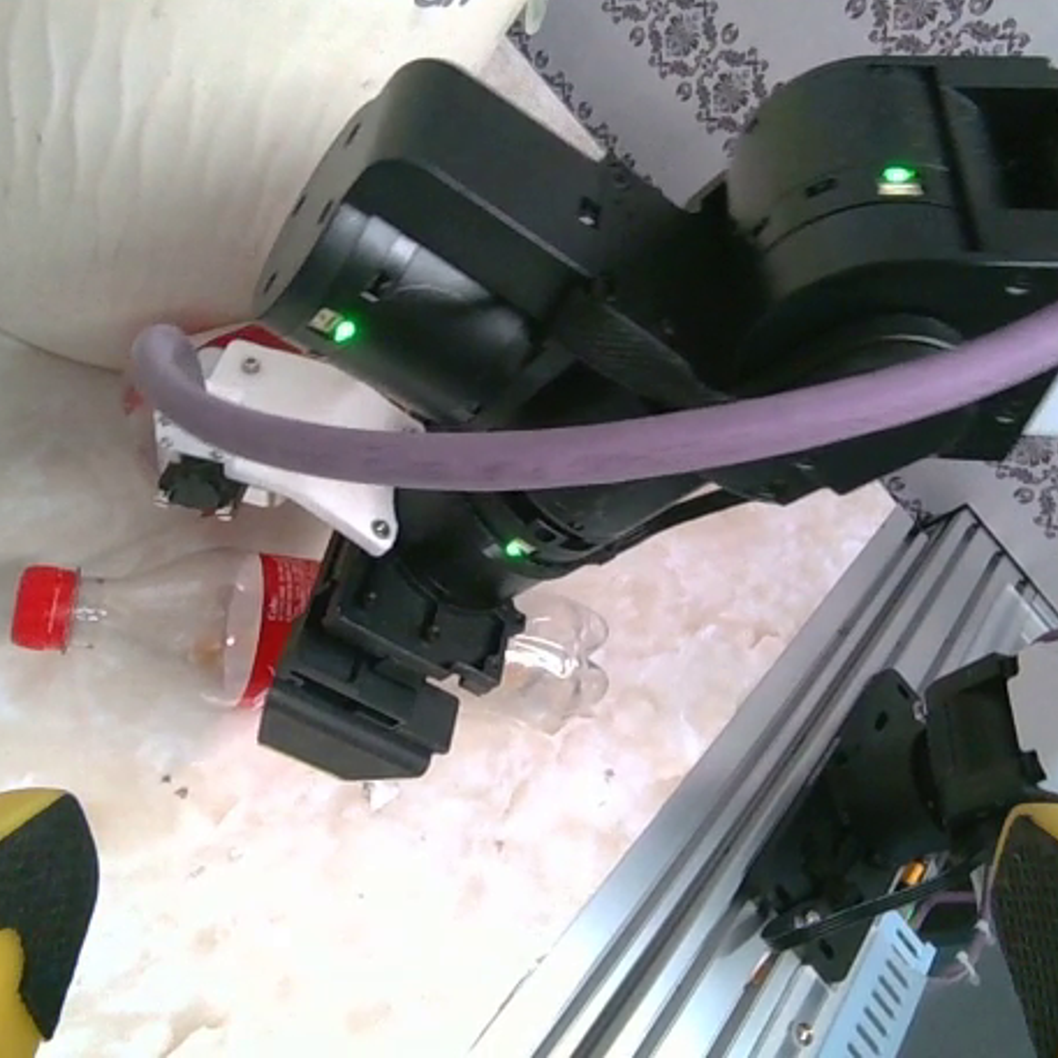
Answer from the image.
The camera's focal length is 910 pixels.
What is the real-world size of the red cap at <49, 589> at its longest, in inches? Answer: About 1.2 inches.
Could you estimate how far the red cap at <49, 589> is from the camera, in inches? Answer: The camera is 13.3 inches from the red cap at <49, 589>.
